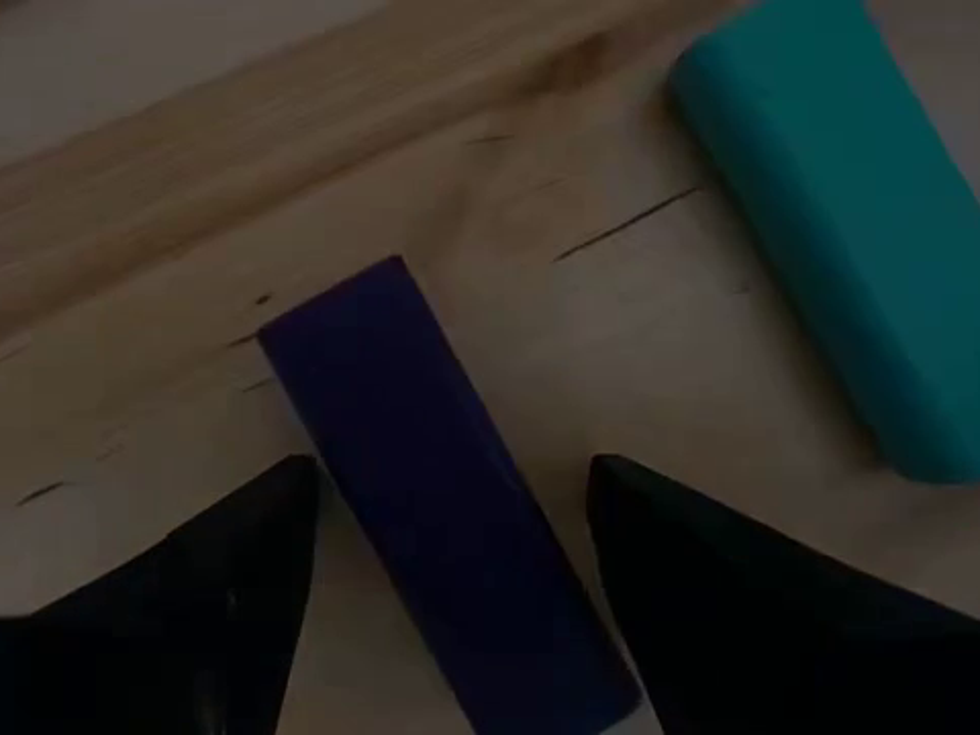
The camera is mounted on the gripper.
Operator: Scanning the image like a line of Arabic text, which would you come to first, the purple block near <390, 368> or the cyan block near <860, 225>?
Robot: The cyan block.
Operator: If a detector's box for the purple block near <390, 368> landed squarely on the cyan block near <860, 225>, is the box displaced to the left or right of where it belongs?
Robot: Right.
Operator: Viewed upside down, would the cyan block near <860, 225> look higher in the photo than the purple block near <390, 368>?
Robot: No.
